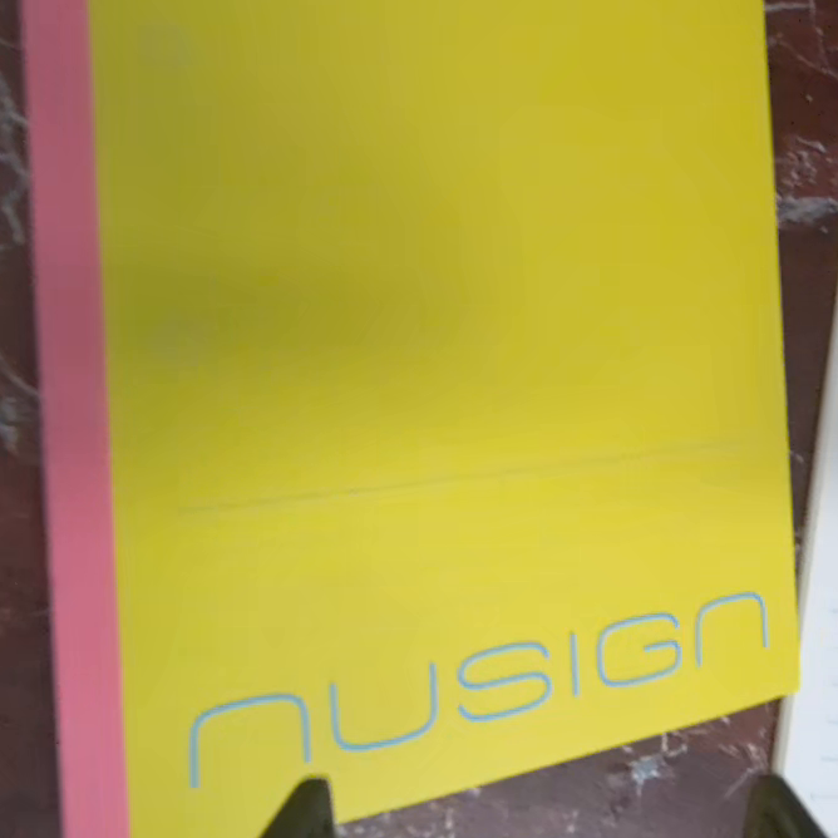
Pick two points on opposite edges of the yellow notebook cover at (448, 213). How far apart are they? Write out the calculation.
True size ≈ 15.3 cm
Edge pixels: (35, 234), (773, 198)
Size in pixels = √((773 − 35)² + (234 − 198)²) = 739 px
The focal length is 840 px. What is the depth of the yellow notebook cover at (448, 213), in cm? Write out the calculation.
Depth = focal length × true size / size in pixels = 840 × 15.3 / 739 = 17.4 cm
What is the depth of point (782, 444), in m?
0.199
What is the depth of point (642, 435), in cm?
18.4
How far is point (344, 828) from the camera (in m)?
0.158
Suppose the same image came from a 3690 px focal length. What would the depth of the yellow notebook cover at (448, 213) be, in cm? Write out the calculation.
Depth = focal length × true size / size in pixels = 3690 × 15.3 / 739 = 76.4 cm
